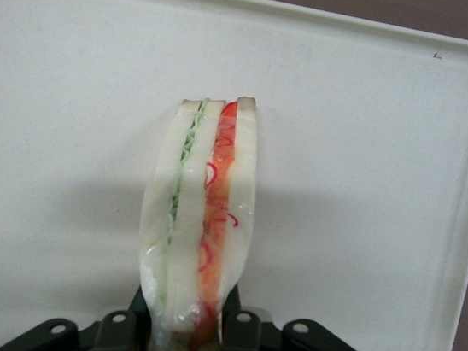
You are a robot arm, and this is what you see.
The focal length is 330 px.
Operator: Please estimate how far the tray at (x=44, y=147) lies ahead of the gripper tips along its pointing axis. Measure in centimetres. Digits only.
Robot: 4.9
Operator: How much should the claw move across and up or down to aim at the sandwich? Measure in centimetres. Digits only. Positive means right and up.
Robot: [+0.5, +4.1]
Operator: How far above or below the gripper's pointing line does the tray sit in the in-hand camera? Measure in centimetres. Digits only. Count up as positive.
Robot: +6.8
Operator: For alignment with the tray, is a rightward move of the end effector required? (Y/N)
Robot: N
